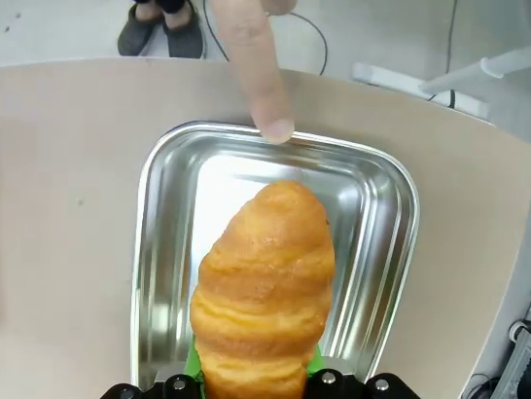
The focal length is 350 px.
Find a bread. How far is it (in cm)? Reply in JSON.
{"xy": [262, 299], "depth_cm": 10.2}
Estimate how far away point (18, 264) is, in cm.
23.8
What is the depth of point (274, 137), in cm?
13.8
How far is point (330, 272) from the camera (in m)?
0.11
